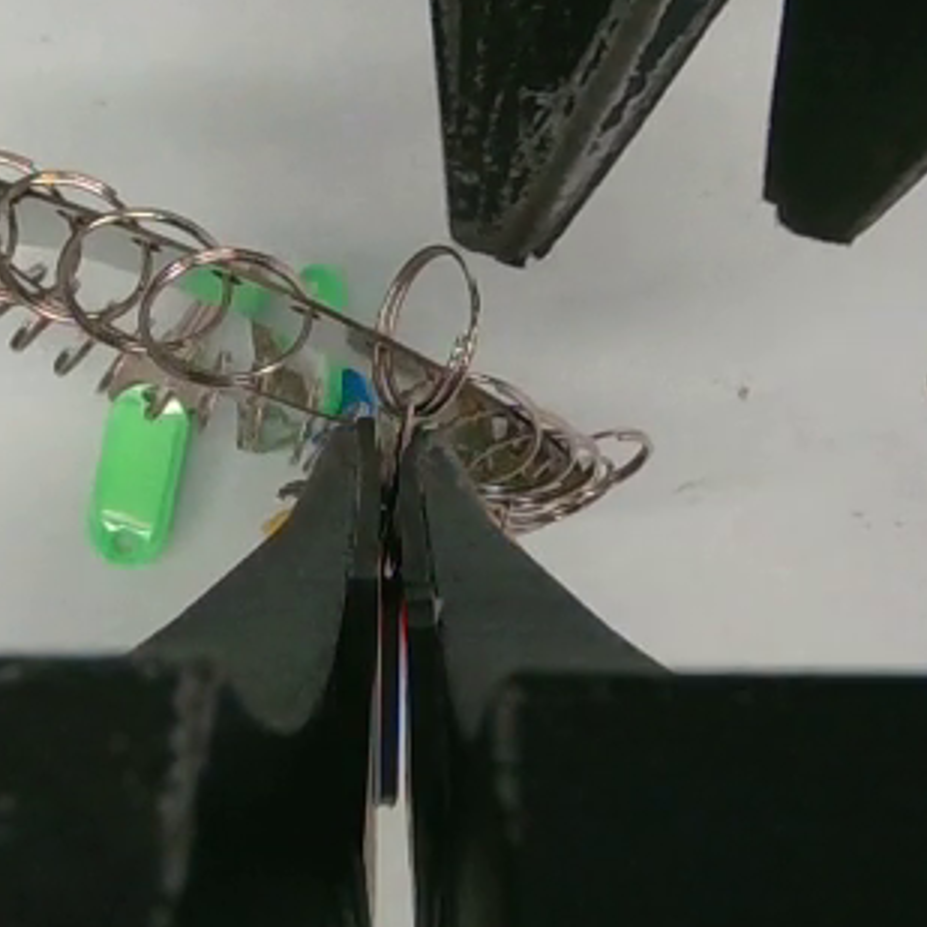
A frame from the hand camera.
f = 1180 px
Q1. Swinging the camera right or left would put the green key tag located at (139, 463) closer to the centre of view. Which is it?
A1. left

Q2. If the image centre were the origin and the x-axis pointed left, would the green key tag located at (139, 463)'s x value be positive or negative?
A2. positive

